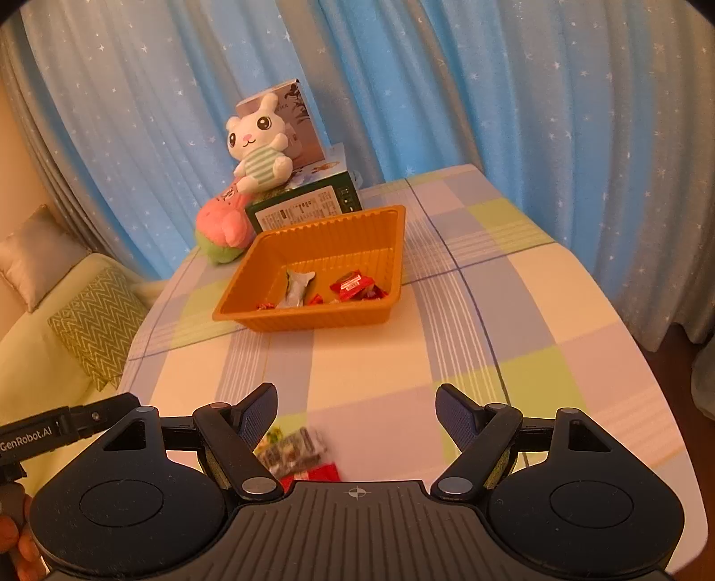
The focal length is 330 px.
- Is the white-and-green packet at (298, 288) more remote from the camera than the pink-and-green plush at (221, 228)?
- no
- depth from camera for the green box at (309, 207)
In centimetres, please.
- about 57.9 centimetres
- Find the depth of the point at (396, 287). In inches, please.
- about 15.0 inches
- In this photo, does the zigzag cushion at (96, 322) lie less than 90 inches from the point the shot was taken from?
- yes
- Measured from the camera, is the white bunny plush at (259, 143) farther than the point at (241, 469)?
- yes
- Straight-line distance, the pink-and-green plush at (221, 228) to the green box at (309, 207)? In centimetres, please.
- about 20.9 centimetres
